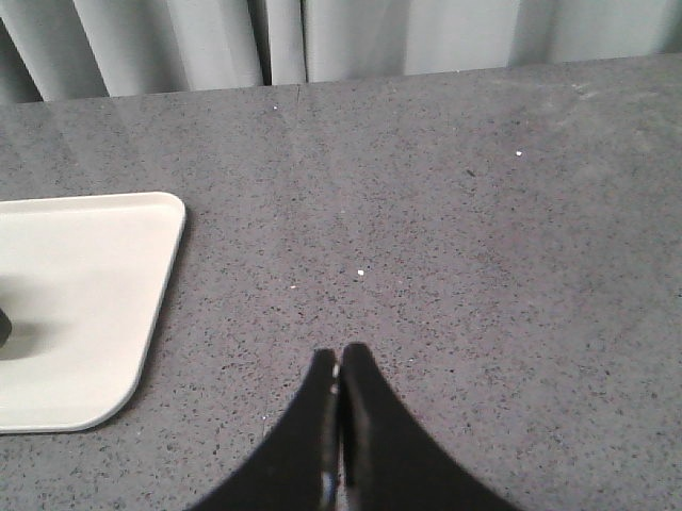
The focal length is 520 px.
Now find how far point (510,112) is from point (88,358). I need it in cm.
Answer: Estimated: 44.8 cm.
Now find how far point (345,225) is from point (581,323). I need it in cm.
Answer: Estimated: 19.4 cm.
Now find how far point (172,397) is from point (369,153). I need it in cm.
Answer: Estimated: 28.9 cm.
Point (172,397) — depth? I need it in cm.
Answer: Its depth is about 34.4 cm.
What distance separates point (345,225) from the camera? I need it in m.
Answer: Depth: 0.445 m.
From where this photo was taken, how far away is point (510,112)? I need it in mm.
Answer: I'd say 543 mm.
